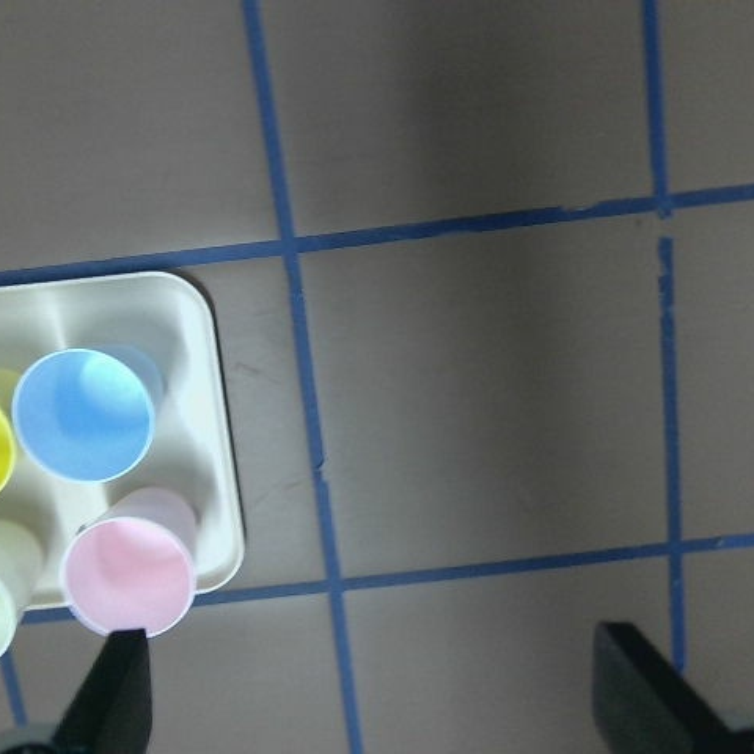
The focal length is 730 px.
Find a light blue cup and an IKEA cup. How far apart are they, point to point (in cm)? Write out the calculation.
Light blue cup: pixel (84, 401), depth ≈ 43.4 cm
IKEA cup: pixel (126, 574), depth ≈ 43.4 cm
Gap in the image plane ≈ 10.6 cm
Depth gap = 43.4 − 43.4 = 0.0 cm
Straight-line distance = √(gap in the image plane² + depth gap²) = √(10.6² + 0.0²) = 10.6 cm
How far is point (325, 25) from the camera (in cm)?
42.1
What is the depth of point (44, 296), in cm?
44.3
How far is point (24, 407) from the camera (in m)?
0.393
